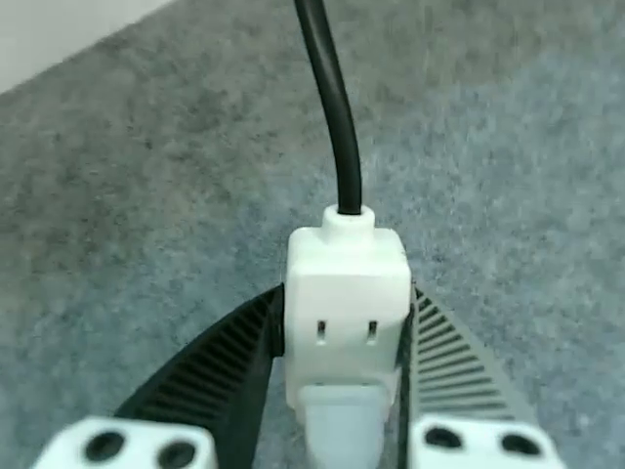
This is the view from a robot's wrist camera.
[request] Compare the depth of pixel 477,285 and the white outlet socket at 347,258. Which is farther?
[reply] pixel 477,285
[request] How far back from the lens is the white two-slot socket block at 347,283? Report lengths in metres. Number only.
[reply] 0.105
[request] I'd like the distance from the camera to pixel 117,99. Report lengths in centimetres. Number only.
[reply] 20.7
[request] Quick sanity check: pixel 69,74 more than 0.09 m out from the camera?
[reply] yes
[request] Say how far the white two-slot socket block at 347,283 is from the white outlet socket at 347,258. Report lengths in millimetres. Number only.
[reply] 6
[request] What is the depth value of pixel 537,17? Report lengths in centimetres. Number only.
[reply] 16.6
